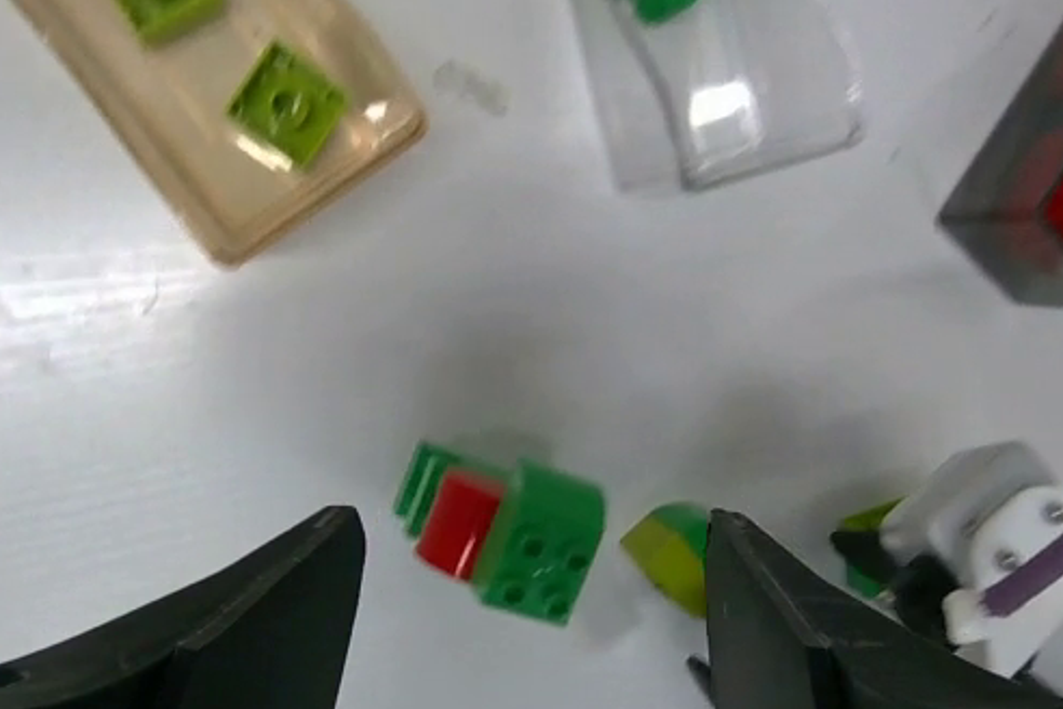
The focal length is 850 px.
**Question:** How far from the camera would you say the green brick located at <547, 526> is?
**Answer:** 0.273m

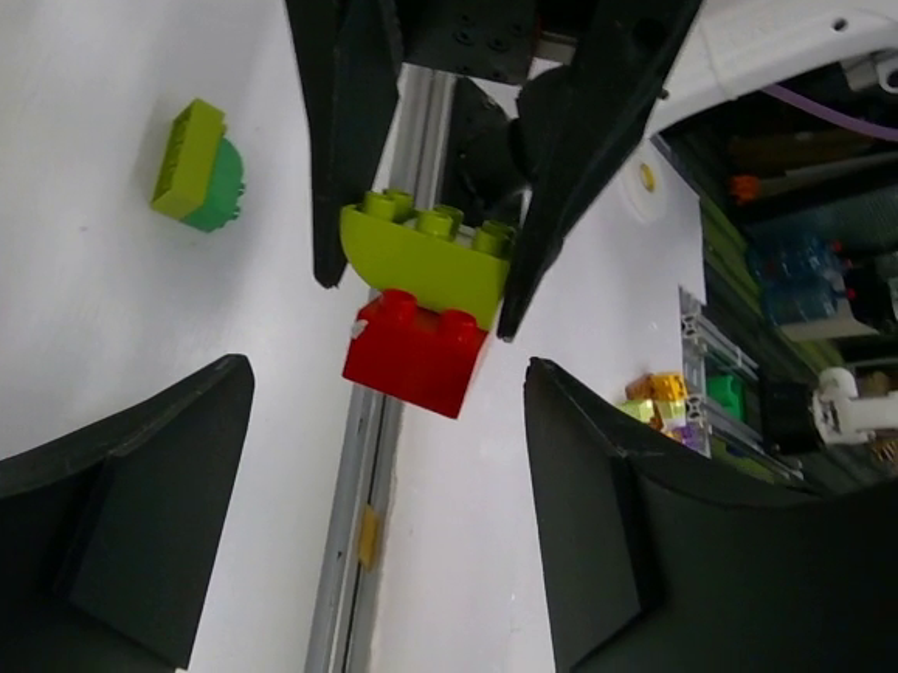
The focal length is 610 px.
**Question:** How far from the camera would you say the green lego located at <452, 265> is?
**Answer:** 0.159m

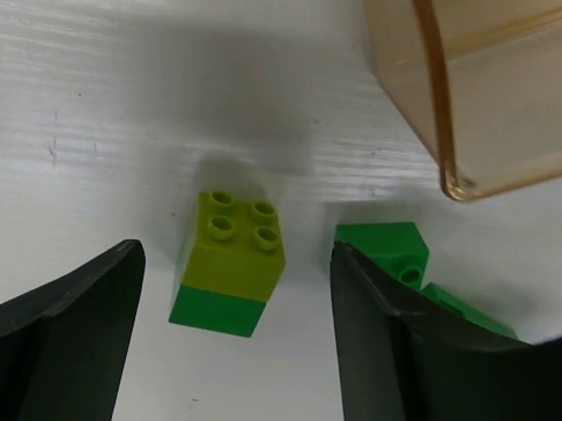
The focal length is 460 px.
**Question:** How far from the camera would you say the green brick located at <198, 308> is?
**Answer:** 0.161m

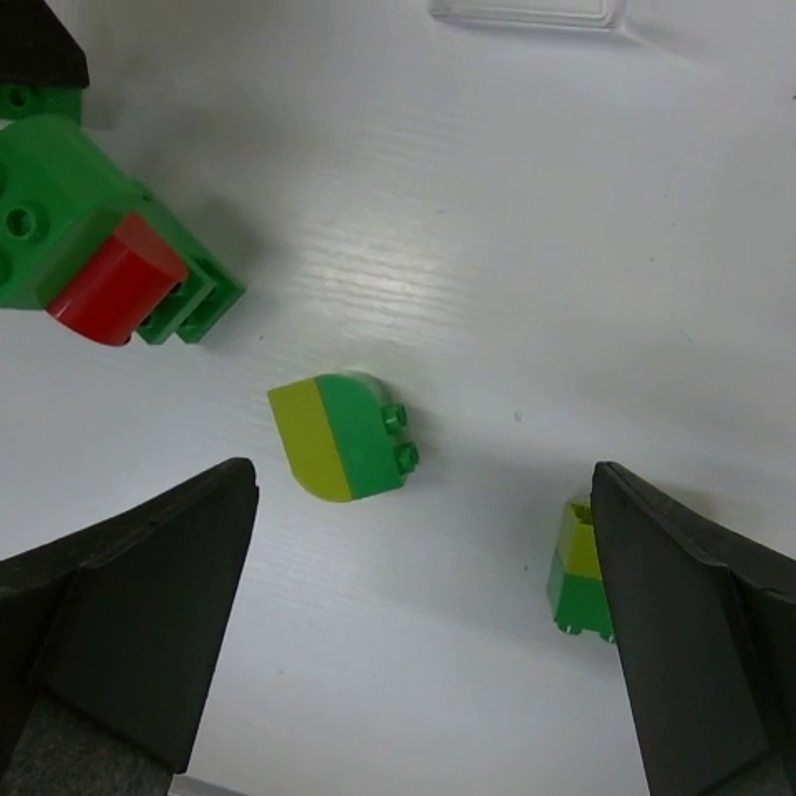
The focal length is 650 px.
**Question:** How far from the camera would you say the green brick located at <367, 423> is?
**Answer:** 0.235m

